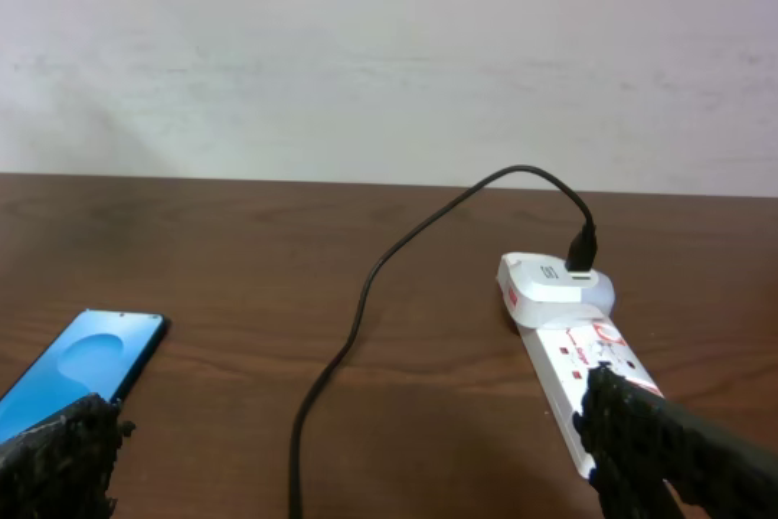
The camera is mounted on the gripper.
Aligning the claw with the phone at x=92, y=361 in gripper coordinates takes 6.7 inches left and 5.2 inches down.
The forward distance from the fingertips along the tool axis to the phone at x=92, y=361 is 7.7 inches.
